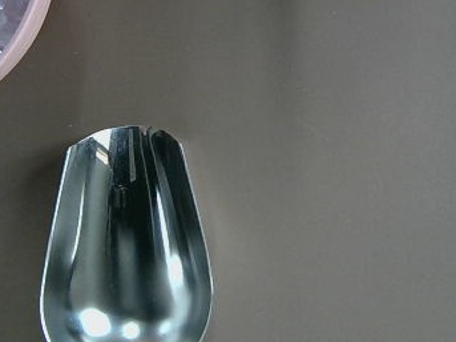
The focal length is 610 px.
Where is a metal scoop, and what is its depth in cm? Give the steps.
Position in the image: (126, 297)
Edge pixels: (46, 259), (212, 280)
Apparent size = sqrt((212 - 46)^2 + (280 - 259)^2) = 167 px
Real size: about 9.6 cm
Distance = focal length * real size / apparent size = 610 * 9.6 / 167 = 35.1 cm
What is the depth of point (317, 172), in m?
0.386
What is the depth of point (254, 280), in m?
0.382
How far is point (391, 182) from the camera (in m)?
0.385
